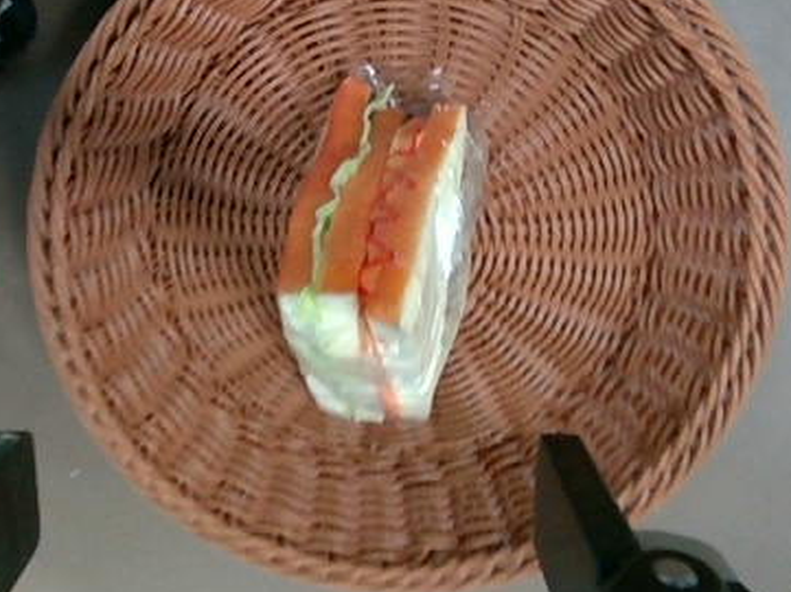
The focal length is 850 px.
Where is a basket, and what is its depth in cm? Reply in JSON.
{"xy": [629, 242], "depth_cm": 36.4}
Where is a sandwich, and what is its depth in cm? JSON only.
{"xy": [373, 279], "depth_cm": 25.2}
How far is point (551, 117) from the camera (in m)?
0.351
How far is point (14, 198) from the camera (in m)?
0.380
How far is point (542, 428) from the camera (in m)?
0.385
